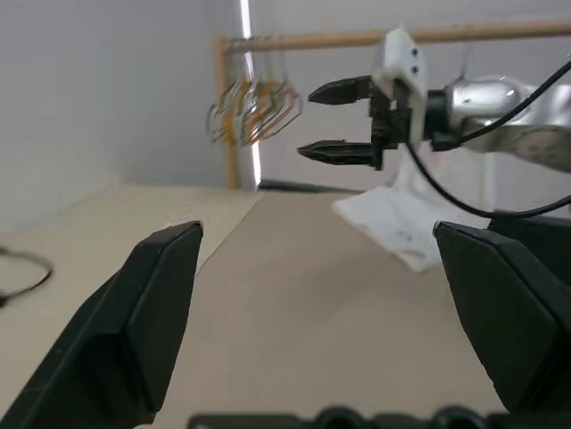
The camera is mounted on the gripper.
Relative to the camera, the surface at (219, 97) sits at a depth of 74.2 cm.
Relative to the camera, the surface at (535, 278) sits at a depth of 6.8 cm.
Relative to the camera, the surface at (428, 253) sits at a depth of 52.0 cm.
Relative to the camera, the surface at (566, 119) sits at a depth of 28.7 cm.
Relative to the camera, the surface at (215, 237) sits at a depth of 61.3 cm.
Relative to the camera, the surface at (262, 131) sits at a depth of 72.9 cm.
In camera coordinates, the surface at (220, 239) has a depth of 60.5 cm.
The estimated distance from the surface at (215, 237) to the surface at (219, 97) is 31.3 cm.
